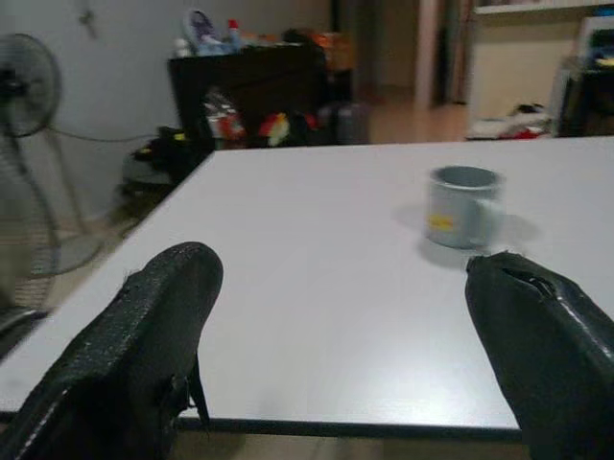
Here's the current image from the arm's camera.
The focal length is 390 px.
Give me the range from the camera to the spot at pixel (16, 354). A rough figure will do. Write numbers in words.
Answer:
thirty-five centimetres
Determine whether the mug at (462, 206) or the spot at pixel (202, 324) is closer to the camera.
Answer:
the spot at pixel (202, 324)
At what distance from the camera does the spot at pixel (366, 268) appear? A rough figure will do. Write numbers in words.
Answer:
forty-two centimetres
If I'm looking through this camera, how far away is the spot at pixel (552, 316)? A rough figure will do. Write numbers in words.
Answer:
seven centimetres
